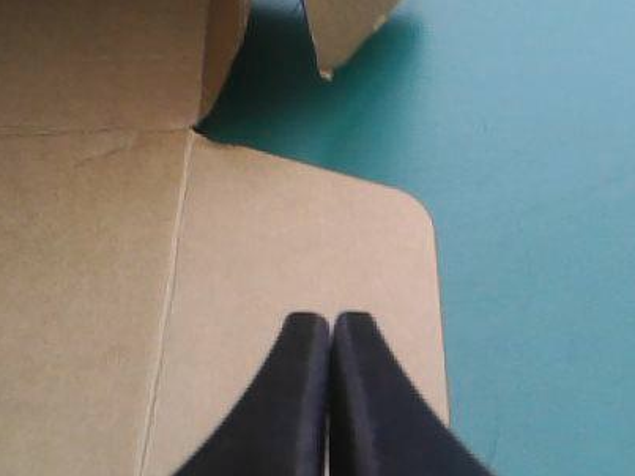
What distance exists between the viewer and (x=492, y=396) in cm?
26.4

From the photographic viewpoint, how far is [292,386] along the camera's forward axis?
0.315 feet

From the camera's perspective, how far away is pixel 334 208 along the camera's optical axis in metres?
0.298

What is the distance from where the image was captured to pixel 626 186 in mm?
304

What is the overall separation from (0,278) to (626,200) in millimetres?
234

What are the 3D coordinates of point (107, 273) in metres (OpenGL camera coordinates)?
(-0.075, -0.013, -0.283)

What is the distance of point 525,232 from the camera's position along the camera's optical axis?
0.965 feet

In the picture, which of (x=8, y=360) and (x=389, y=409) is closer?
(x=389, y=409)

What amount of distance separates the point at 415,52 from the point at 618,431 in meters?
0.173

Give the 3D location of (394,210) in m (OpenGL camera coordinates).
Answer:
(0.030, 0.011, -0.297)

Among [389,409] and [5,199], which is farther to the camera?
[5,199]

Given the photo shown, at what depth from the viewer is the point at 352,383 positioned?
0.319 feet

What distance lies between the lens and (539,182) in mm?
305

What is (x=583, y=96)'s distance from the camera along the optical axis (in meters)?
0.327

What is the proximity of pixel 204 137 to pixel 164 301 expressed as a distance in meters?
0.073

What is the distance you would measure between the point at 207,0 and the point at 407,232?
0.151 meters

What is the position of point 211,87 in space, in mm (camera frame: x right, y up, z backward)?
(-43, 62, -315)

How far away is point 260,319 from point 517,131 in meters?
0.132

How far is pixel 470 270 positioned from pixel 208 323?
0.096 metres

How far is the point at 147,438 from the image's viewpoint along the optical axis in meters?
0.256

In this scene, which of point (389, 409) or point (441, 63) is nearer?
point (389, 409)
